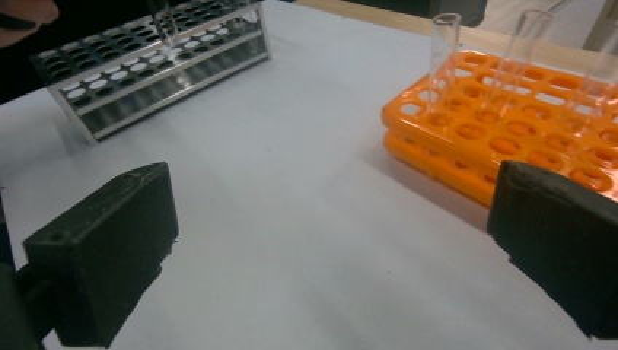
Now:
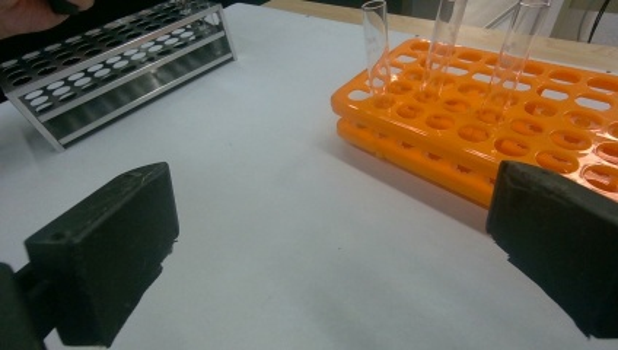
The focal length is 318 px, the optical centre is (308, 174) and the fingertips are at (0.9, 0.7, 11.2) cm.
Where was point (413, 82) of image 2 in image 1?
[471, 99]
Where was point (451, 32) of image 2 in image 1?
[525, 50]
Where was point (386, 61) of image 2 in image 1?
[449, 76]
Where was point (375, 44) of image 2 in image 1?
[440, 58]
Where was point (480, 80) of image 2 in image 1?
[543, 101]
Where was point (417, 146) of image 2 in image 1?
[472, 167]
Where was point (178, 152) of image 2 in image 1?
[212, 154]
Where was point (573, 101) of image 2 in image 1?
out of view
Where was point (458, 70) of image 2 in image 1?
[521, 89]
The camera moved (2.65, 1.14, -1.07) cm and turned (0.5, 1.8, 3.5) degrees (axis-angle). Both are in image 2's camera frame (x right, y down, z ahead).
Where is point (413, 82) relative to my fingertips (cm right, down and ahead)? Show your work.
Match in image 1: (471, 99)
Lens distortion: small
Without the rotation = (471, 99) rotated by (-0.5, -1.8, -3.5) degrees = (454, 94)
Parallax in x = 454 − 413 = 41 px
Pixels from centre = 454 − 308 = 146 px
Depth = (focal length × move right − pixels from centre × move ahead) ÷ parallax = (318 × 2.65 − 146 × (-1.07)) ÷ 41 = (842.7 − (-156.22)) ÷ 41 = 998.92 ÷ 41 = 24.4 cm
Right of the camera = (x − centre x) × depth ÷ focal length = (413 − 308) × 24.4 ÷ 318 = 8.1 cm
Down from the camera = (y − centre y) × depth ÷ focal length = (82 − 174) × 24.4 ÷ 318 = -7.1 cm
From the fingertips = (right, down, depth) − fingertips = (8.1, -7.1, 24.4) − (0.9, 0.7, 11.2) = (7.2, -7.8, 13.2) cm
Between the fingers? no
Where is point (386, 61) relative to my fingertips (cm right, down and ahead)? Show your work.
Match in image 1: (449, 76)
Lens distortion: small
Without the rotation = (449, 76) rotated by (-0.5, -1.8, -3.5) degrees = (431, 72)
Parallax in x = 431 − 386 = 45 px
Pixels from centre = 431 − 308 = 123 px
Depth = (focal length × move right − pixels from centre × move ahead) ÷ parallax = (318 × 2.65 − 123 × (-1.07)) ÷ 45 = (842.7 − (-131.61)) ÷ 45 = 974.31 ÷ 45 = 21.7 cm
Right of the camera = (x − centre x) × depth ÷ focal length = (386 − 308) × 21.7 ÷ 318 = 5.3 cm
Down from the camera = (y − centre y) × depth ÷ focal length = (61 − 174) × 21.7 ÷ 318 = -7.7 cm
From the fingertips = (right, down, depth) − fingertips = (5.3, -7.7, 21.7) − (0.9, 0.7, 11.2) = (4.4, -8.4, 10.5) cm
Between the fingers? no
